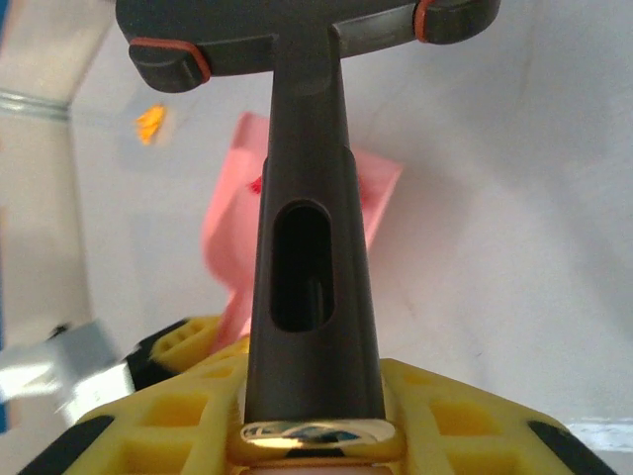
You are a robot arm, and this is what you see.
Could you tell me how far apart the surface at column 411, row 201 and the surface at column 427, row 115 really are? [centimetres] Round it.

6

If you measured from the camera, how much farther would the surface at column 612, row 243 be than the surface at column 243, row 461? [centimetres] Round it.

14

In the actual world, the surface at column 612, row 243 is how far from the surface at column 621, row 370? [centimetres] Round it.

6

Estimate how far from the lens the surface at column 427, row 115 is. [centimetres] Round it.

27

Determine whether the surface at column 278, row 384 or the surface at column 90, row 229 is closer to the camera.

surface at column 278, row 384

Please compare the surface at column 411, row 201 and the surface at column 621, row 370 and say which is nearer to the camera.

surface at column 621, row 370

